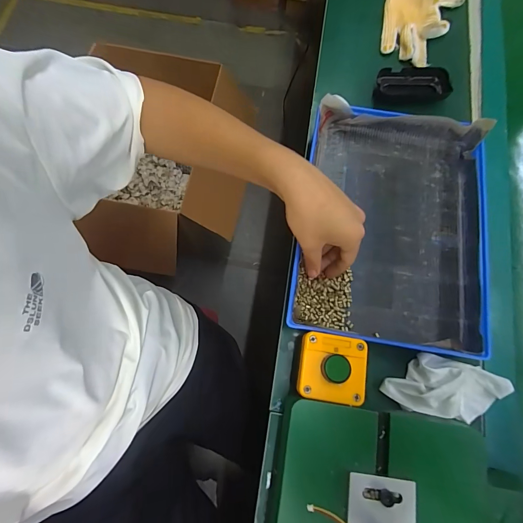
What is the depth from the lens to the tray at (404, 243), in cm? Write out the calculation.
Opposite edges: (426, 115), (389, 345)
Actual size across the line of sight ≈ 30.9 cm
Apparent size = sqrt((426 - 389)^2 + (345 - 115)^2) = 233 px
Focal length ≈ 320 px
Distance = focal length * actual size / apparent size = 320 * 30.9 / 233 = 42.4 cm
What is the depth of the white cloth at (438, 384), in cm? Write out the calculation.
Opposite edges: (379, 388), (513, 391)
Actual size across the line of sight ≈ 15.8 cm
Apparent size = sqrt((513 - 379)^2 + (391 - 388)^2) = 134 px
Distance = focal length * actual size / apparent size = 320 * 15.8 / 134 = 37.7 cm
